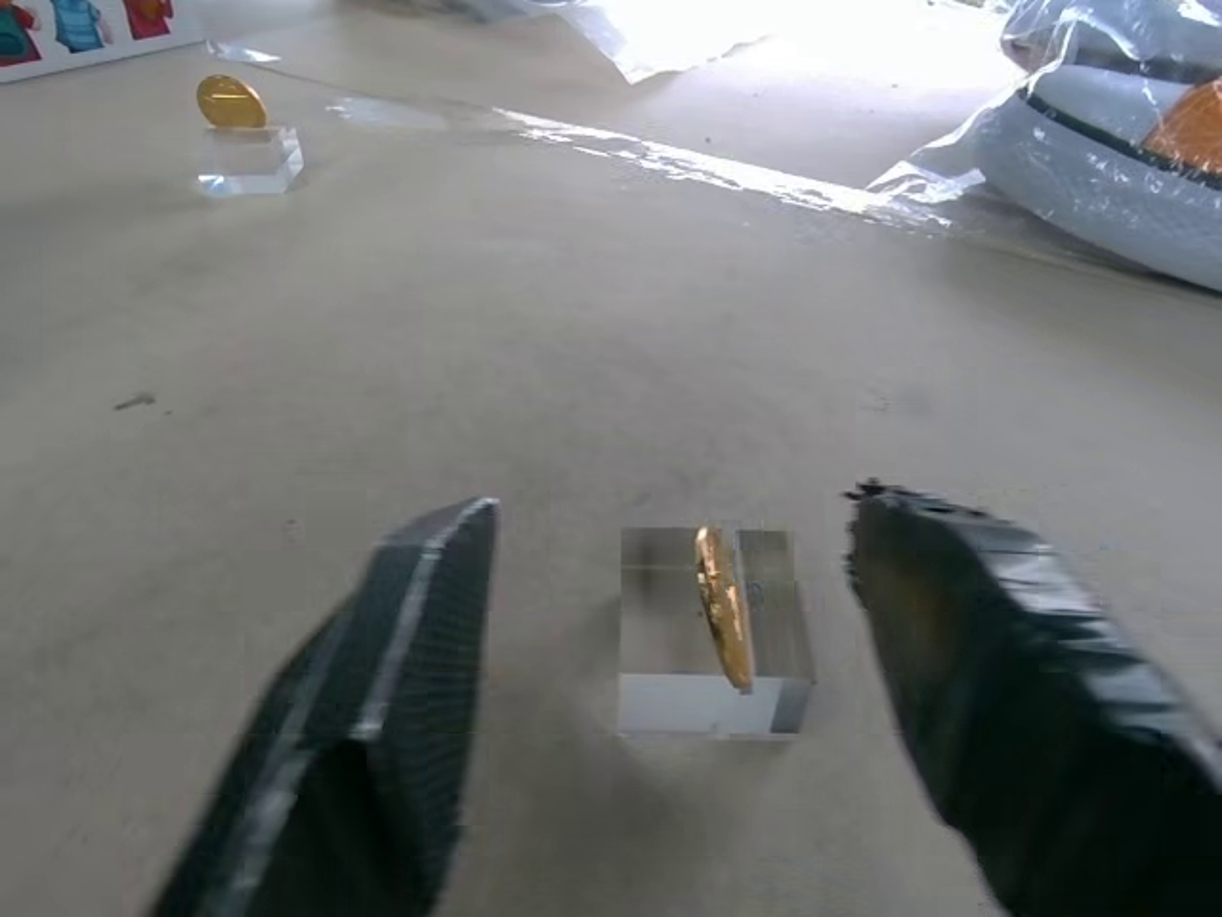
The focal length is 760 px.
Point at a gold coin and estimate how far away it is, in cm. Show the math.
Position in the image: (226, 100)
Edge pixels: (197, 101), (260, 101)
Span in the image = 260 - 197 = 63 px
Actual span ≈ 2.3 cm
Depth = focal length * actual span / span in the image = 760 * 2.3 / 63 = 27.7 cm
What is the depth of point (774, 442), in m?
0.179
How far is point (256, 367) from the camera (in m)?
0.192
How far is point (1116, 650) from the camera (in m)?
0.063
